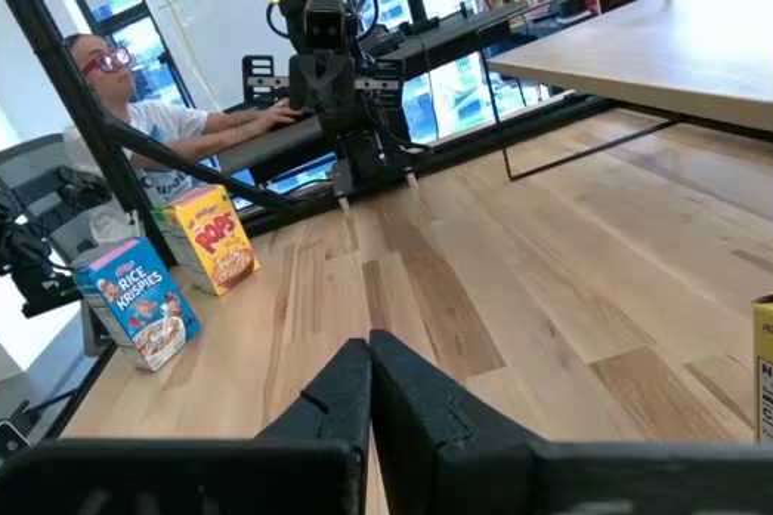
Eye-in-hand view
[request] Check the length of the blue cereal box located at (130, 290).
[reply] 12.8 cm
[request] Let me check the distance from the blue cereal box located at (130, 290) to the yellow box located at (764, 347).
[reply] 47.0 cm
[request] To pick up the blue cereal box located at (130, 290), how wide is it across?
[reply] 7.9 cm
